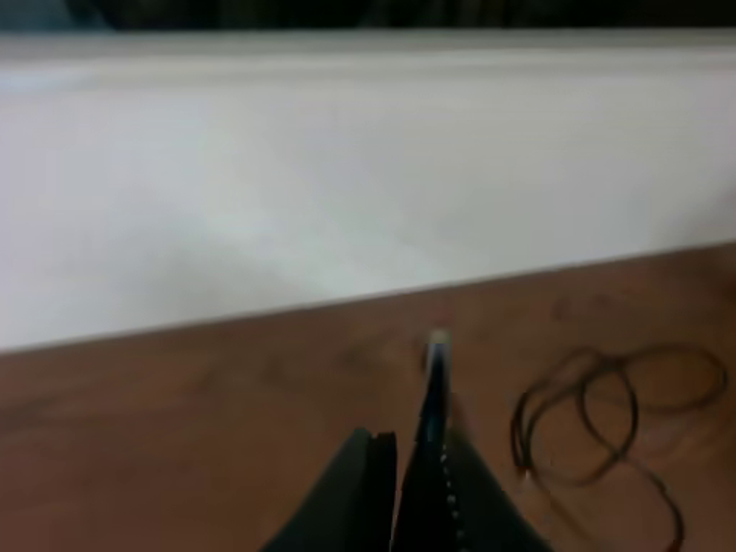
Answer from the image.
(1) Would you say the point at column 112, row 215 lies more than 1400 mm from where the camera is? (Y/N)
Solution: N.
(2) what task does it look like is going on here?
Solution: it looks like the gripper is handling a cable or something slim over a brown surface, though it's too blurry to be sure.
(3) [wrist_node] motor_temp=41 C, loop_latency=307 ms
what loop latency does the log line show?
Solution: the log line shows a loop latency of 307 ms.
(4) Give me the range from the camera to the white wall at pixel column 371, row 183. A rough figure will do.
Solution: 616 mm.
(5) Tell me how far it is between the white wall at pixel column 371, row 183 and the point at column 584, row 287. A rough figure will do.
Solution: 435 mm.
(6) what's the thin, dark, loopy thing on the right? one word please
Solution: cable
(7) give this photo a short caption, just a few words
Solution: blurry gripper over a brown surface
